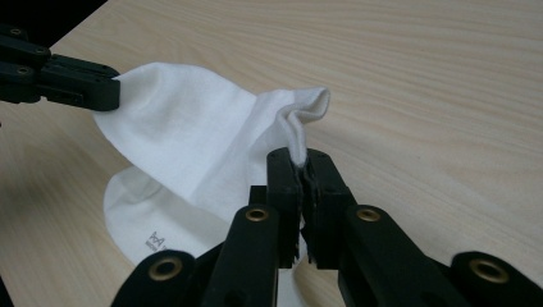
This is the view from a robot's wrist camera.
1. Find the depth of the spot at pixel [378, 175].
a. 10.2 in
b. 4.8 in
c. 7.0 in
c
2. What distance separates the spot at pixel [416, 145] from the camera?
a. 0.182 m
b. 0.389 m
a
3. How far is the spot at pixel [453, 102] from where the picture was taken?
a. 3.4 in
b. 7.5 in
b
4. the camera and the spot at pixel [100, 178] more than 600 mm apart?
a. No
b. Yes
a
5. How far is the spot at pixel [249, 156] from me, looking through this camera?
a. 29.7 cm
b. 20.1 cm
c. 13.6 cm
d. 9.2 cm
c
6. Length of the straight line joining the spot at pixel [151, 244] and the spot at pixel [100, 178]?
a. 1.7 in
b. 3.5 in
b
